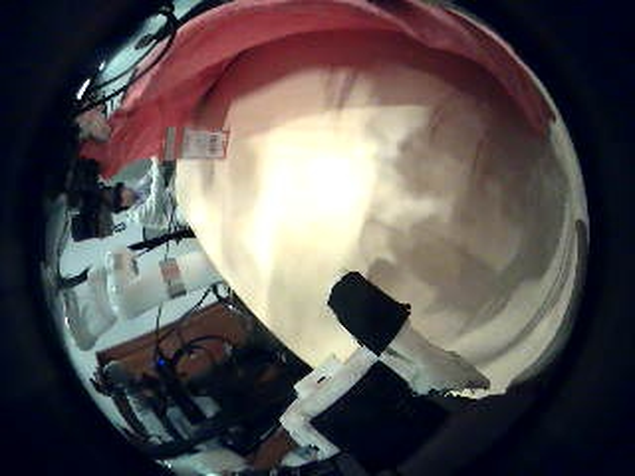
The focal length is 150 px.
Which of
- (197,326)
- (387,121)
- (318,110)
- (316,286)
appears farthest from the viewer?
(197,326)

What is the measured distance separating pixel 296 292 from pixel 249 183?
5.15 inches

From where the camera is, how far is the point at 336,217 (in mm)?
106

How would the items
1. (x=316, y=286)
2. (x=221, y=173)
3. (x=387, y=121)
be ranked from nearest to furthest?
(x=387, y=121)
(x=316, y=286)
(x=221, y=173)

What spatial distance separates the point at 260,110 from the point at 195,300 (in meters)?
1.91

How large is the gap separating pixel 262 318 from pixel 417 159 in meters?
0.26

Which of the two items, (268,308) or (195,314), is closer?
(268,308)

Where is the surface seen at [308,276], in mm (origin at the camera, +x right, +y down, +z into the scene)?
(-4, 39, 133)

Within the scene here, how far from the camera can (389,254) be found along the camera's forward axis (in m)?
0.09

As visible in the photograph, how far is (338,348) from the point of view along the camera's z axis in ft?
0.43

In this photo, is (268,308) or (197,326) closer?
(268,308)

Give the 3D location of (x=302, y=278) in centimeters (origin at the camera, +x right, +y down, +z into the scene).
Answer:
(-1.0, 4.2, 13.8)

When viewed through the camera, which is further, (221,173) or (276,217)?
(221,173)

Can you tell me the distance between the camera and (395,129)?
70mm

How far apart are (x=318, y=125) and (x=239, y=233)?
0.531 ft

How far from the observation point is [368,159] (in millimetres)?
84

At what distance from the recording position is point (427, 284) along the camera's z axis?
77 millimetres

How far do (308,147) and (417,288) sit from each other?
127 millimetres

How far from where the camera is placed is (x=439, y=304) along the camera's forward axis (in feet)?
0.24

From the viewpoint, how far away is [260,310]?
20.5 cm

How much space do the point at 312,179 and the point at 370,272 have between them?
0.264ft

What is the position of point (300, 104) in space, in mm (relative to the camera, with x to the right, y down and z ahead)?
(-10, -110, 101)

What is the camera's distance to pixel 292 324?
166 mm
